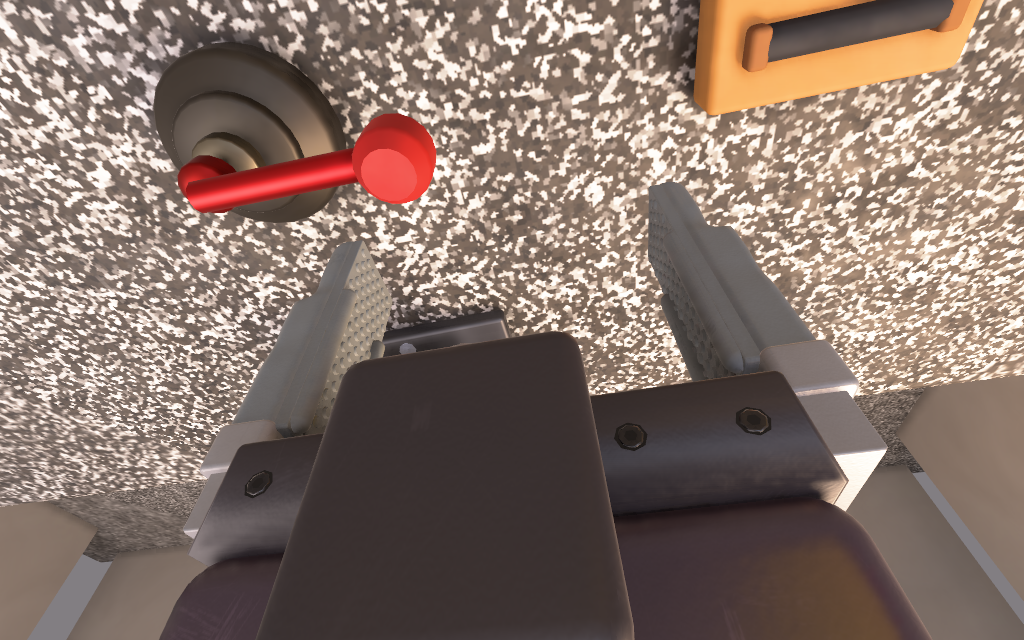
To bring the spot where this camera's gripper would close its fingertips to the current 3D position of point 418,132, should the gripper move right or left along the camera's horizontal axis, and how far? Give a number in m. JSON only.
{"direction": "left", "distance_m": 0.041}

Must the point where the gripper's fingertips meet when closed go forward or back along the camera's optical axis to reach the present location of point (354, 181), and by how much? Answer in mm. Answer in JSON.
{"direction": "forward", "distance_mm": 58}

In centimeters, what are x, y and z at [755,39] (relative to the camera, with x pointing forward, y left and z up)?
(22.0, -11.9, 13.7)

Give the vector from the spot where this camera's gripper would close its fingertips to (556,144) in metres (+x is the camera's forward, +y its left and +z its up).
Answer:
(0.134, -0.030, 0.088)

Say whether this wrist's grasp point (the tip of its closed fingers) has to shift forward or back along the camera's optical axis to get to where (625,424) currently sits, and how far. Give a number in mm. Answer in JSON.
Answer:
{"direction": "back", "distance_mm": 87}

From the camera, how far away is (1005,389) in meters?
1.42

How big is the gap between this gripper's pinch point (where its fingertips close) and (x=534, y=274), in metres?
0.20

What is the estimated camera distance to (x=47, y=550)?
7.004 ft

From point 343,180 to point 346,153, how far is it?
0.041 feet

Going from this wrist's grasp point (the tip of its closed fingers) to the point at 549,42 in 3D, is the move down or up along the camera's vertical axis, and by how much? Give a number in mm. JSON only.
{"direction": "up", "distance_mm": 130}

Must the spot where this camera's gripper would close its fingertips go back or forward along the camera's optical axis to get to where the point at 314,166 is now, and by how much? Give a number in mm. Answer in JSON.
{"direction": "forward", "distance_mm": 52}

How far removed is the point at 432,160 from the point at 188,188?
0.12m

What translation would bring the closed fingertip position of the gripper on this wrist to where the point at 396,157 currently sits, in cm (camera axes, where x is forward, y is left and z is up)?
(3.5, 4.8, 4.4)

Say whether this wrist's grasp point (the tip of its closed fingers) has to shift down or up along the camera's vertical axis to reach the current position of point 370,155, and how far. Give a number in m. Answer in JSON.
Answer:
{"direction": "up", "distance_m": 0.045}

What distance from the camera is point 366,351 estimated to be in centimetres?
14.1

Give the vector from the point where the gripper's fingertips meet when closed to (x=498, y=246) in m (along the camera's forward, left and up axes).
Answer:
(0.185, 0.009, 0.031)

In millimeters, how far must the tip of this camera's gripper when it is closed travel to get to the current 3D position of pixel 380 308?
49

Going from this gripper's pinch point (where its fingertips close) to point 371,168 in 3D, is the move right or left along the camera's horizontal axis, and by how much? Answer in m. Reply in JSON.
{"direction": "left", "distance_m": 0.060}

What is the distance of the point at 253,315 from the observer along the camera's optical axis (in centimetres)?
38.2
